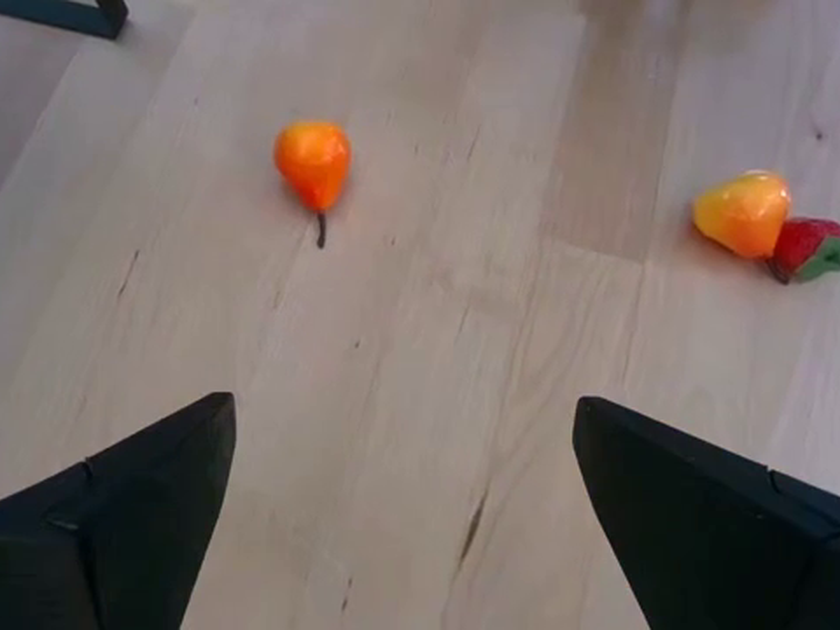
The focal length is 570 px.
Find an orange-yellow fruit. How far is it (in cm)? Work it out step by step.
Pixel: (742, 207)
Endpoints: (726, 247), (755, 170)
Size in the image = √((755 − 726)² + (247 − 170)²) = 82 px
Physical size ≈ 3.1 cm
Depth = focal length × physical size ÷ size in the image = 570 × 3.1 ÷ 82 = 21.5 cm
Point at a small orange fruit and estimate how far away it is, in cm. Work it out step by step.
Pixel: (312, 142)
Endpoints: (296, 191), (348, 163)
Size in the image = √((348 − 296)² + (191 − 163)²) = 59 px
Physical size ≈ 2.4 cm
Depth = focal length × physical size ÷ size in the image = 570 × 2.4 ÷ 59 = 23.2 cm
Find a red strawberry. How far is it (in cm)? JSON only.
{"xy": [818, 251], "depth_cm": 21.9}
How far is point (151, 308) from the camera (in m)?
0.236
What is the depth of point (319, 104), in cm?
26.4
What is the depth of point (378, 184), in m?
0.251
